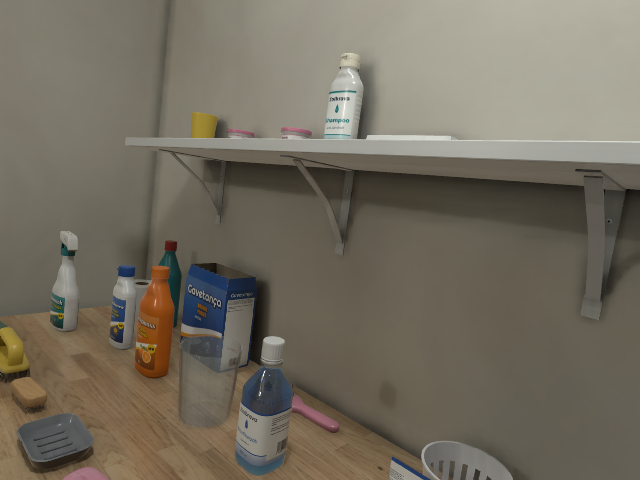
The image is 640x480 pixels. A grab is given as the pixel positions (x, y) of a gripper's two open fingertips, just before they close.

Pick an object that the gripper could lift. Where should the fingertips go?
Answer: [[5, 406], [48, 394]]

